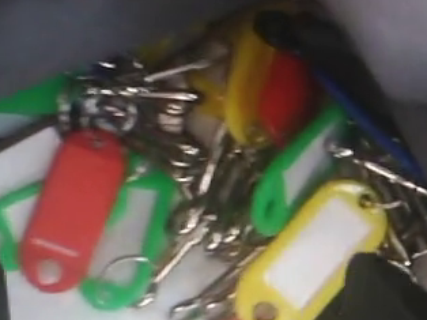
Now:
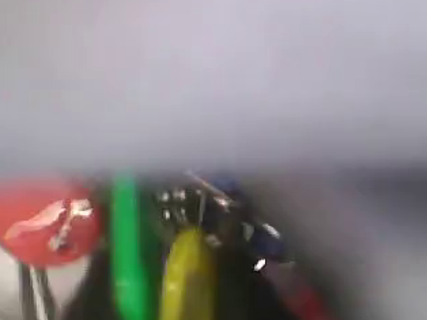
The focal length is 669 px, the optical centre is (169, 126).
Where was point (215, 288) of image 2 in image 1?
on the gripper
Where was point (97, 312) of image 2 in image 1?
on the gripper
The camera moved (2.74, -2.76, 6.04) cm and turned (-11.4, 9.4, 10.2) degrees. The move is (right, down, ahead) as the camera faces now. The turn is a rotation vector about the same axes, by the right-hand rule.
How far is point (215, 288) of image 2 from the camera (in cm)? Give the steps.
In image 1: it moves with the camera, so can't triangulate
Depth by eye ≈ 10.2 cm
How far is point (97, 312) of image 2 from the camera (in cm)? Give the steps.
In image 1: it moves with the camera, so can't triangulate
Depth by eye ≈ 9.3 cm
